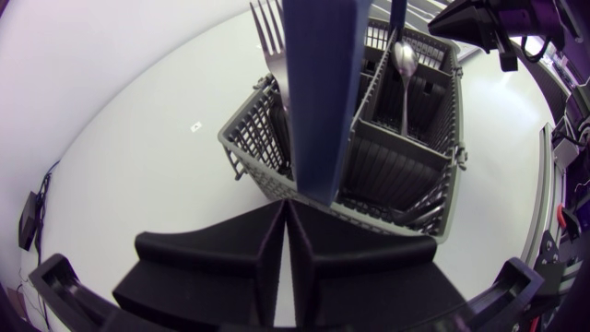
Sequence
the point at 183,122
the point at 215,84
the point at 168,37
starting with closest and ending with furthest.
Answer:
1. the point at 183,122
2. the point at 215,84
3. the point at 168,37

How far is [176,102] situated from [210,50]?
0.182m

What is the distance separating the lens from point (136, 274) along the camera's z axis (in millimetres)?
33

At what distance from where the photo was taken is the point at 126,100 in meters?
0.415

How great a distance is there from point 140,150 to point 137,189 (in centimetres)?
7.8

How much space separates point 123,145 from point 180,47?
34.3 centimetres

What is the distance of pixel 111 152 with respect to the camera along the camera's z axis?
0.322 m

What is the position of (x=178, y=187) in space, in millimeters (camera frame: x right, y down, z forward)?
(-146, 50, 254)

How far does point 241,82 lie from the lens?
1.144ft

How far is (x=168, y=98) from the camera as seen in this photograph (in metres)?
0.369

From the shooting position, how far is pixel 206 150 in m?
0.279

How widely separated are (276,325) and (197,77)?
1.435 ft

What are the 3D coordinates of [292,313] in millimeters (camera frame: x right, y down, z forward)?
(6, 158, 158)

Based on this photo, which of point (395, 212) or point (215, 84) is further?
point (215, 84)

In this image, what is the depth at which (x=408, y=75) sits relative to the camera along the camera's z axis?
0.169 metres

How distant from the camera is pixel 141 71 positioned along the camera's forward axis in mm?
482

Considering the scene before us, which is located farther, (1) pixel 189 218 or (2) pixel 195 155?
(2) pixel 195 155
